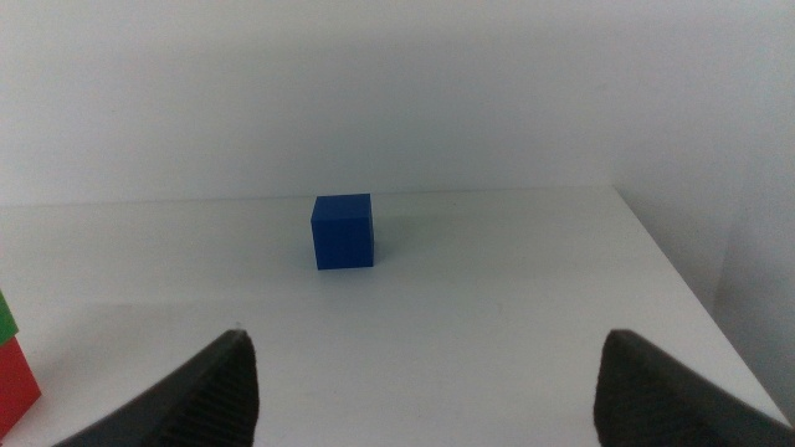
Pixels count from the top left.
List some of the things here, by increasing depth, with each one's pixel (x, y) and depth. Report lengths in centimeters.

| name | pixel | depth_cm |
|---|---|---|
| green block | [8, 325] | 34.0 |
| red block | [19, 389] | 35.6 |
| blue cube | [342, 225] | 48.5 |

